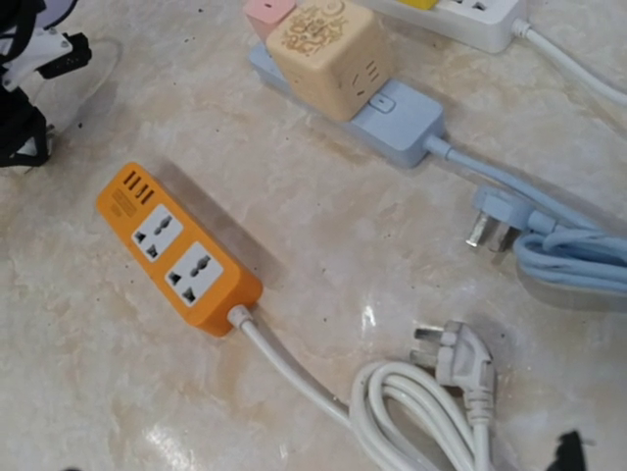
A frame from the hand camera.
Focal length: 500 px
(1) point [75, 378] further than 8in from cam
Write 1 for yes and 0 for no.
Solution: 1
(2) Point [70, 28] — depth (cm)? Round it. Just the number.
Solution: 59
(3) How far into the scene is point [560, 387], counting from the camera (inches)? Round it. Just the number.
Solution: 10
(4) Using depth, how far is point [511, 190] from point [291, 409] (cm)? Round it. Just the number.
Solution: 19
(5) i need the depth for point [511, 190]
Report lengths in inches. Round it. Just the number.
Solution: 12
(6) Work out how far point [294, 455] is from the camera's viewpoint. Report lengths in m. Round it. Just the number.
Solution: 0.28
